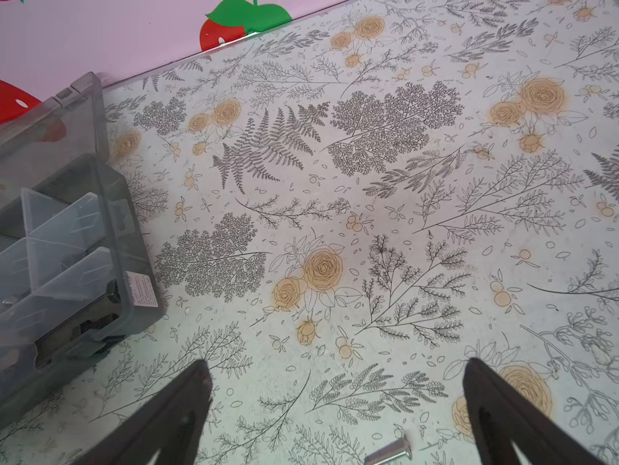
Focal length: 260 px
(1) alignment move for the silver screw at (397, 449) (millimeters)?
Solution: Approximately 45 mm to the right and 141 mm down.
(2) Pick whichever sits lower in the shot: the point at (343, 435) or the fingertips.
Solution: In the shot, the point at (343, 435) appears lower than the fingertips.
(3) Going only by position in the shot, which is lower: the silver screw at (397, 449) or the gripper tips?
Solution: In the shot, the silver screw at (397, 449) appears lower than the gripper tips.
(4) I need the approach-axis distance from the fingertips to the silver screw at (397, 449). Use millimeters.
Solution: 45 mm.
